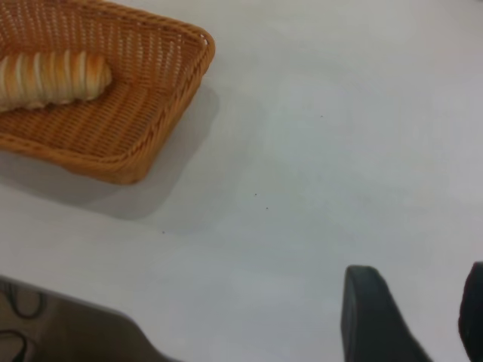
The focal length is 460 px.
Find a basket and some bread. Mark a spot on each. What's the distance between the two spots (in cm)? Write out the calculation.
Basket: at (108, 139), depth ≈ 49.3 cm
Bread: at (38, 79), depth ≈ 47.9 cm
Gap across the image ≈ 9.0 cm
Depth gap = 49.3 − 47.9 = 1.4 cm
Straight-line distance = √(gap across the image² + depth gap²) = √(9.0² + 1.4²) = 9.1 cm
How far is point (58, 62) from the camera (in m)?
0.485
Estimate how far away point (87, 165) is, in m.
0.395
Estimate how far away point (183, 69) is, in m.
0.501
